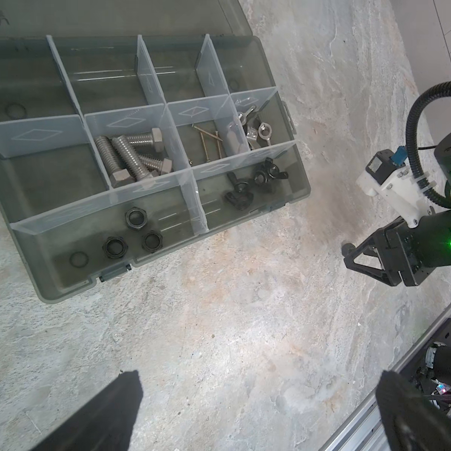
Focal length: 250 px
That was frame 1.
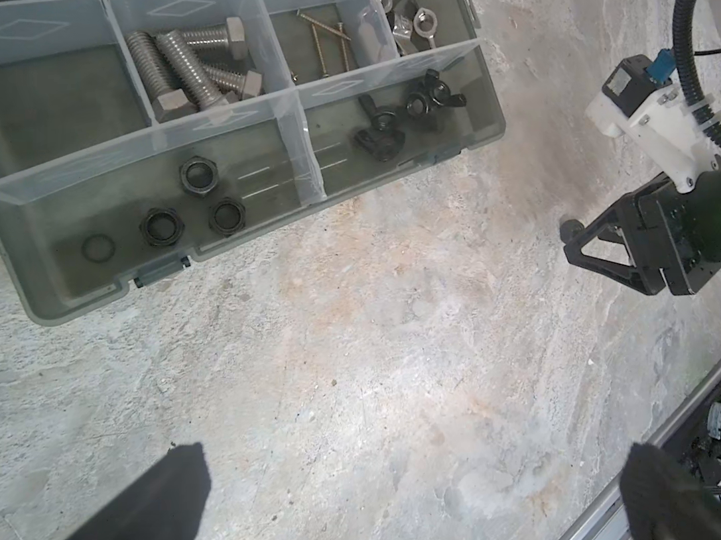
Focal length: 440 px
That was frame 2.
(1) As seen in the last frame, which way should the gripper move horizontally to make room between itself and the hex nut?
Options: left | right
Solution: right
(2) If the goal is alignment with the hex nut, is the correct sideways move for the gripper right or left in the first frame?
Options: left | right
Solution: left
